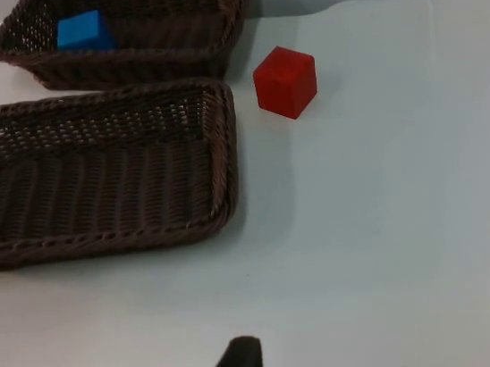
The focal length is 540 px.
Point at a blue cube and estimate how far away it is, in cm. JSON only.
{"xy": [84, 31], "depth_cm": 61.8}
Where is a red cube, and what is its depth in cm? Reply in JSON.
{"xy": [284, 78], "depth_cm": 55.5}
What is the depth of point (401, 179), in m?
0.518
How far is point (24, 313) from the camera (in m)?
0.477
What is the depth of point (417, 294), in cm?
44.2
